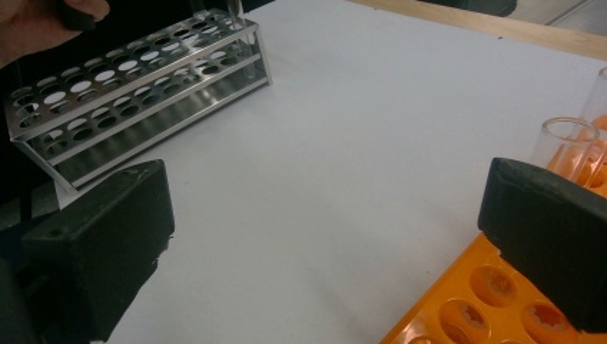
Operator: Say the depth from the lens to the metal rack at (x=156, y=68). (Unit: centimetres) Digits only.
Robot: 28.8
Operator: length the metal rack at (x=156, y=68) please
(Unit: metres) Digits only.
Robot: 0.236
